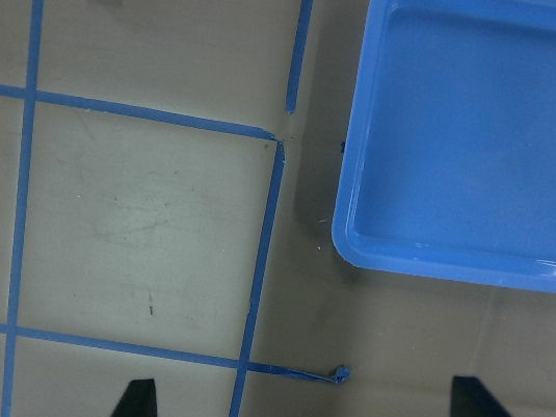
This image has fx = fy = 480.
> Distance, the tray seen at (484, 146) to the surface at (174, 21), in mm?
My estimate is 315 mm.
> Please compute the straight-line distance between the surface at (146, 79) and the surface at (544, 47). Use mm.
About 371 mm apart.
> How far off is the surface at (424, 320) from whoever took this picture, in mm?
That's 497 mm.
> How far away does the surface at (282, 338) sit from the point where this was shot, in mm?
Its depth is about 498 mm.
> How much distance separates the camera from the tray seen at (484, 146), in mm?
About 464 mm from the camera.
> What is the true 3D distance from the surface at (98, 163) to the surface at (282, 338), in mm?
roughly 254 mm
> Say how far the surface at (424, 320) is from the surface at (550, 93). Use mm.
My estimate is 252 mm.
> How far does the surface at (544, 47) lie from the point of view of this shot, in mm?
I'd estimate 448 mm.
